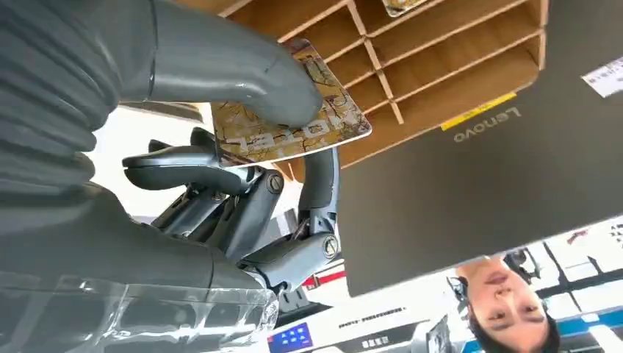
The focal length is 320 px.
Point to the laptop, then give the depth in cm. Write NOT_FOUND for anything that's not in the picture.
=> (471, 169), 29.9 cm
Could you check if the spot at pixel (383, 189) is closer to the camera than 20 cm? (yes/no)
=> no
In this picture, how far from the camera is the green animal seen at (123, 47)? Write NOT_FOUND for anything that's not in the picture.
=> NOT_FOUND
